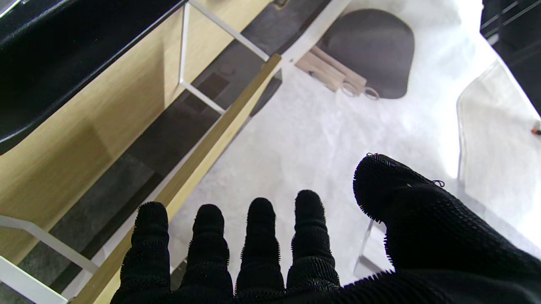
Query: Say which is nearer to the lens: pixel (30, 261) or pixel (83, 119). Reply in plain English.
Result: Of pixel (30, 261) and pixel (83, 119), the lower depth value goes to pixel (83, 119).
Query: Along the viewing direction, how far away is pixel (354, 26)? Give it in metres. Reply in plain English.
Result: Pixel (354, 26) lies at roughly 0.769 metres from the camera.
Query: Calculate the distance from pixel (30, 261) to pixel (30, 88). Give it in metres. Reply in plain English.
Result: From pixel (30, 261) to pixel (30, 88) it is 0.377 metres.
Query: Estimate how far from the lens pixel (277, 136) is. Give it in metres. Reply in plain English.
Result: Along the camera's viewing axis, pixel (277, 136) is 0.561 metres out.
